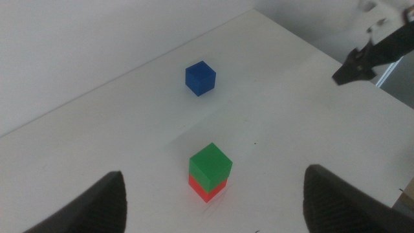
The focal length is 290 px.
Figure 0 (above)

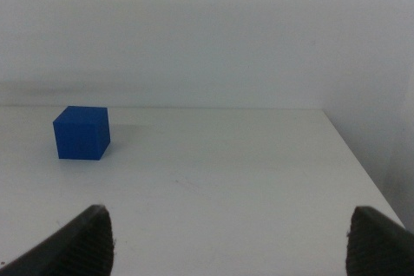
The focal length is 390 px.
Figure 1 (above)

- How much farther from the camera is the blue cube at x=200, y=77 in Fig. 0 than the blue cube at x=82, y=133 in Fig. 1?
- 20.0 centimetres
